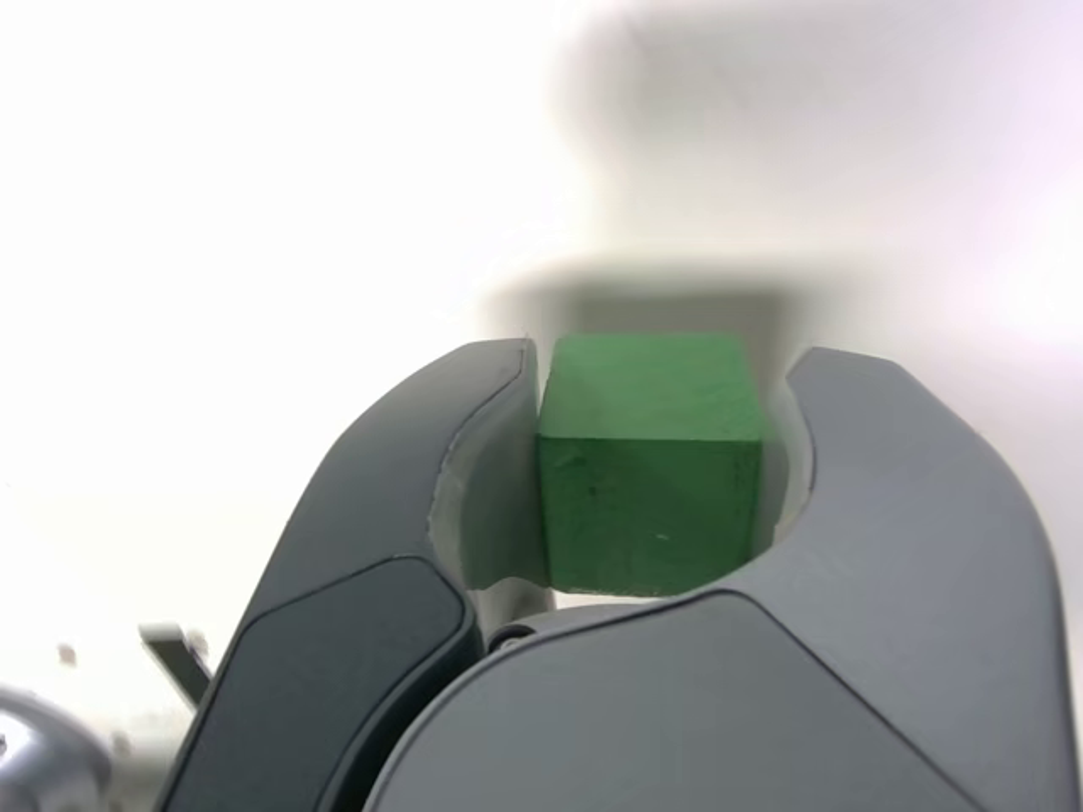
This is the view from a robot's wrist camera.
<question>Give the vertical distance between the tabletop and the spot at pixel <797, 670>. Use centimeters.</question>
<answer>13.6 cm.</answer>
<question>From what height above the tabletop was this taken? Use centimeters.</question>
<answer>17.2 cm.</answer>
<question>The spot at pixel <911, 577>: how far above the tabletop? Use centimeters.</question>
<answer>12.7 cm.</answer>
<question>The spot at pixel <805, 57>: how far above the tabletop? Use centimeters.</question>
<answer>0.0 cm.</answer>
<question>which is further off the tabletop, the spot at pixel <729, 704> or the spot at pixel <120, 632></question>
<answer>The spot at pixel <729, 704>.</answer>
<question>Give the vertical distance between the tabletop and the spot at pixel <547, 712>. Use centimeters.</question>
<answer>13.9 cm.</answer>
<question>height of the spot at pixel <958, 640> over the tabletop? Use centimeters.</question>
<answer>13.3 cm.</answer>
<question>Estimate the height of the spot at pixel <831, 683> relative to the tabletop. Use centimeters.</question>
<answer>13.7 cm.</answer>
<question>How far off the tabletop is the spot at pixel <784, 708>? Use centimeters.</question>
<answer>13.9 cm.</answer>
